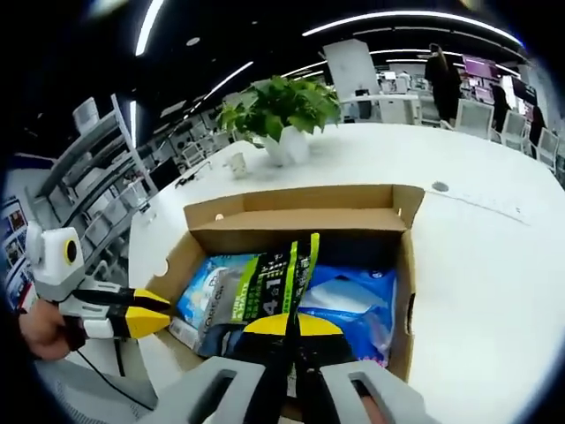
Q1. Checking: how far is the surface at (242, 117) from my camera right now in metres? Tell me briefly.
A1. 0.461 m or so.

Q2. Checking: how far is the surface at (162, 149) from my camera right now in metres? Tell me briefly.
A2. 4.495 m or so.

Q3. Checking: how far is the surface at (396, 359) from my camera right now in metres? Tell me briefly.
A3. 0.087 m or so.

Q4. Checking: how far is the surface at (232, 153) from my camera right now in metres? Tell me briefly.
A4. 1.146 m or so.

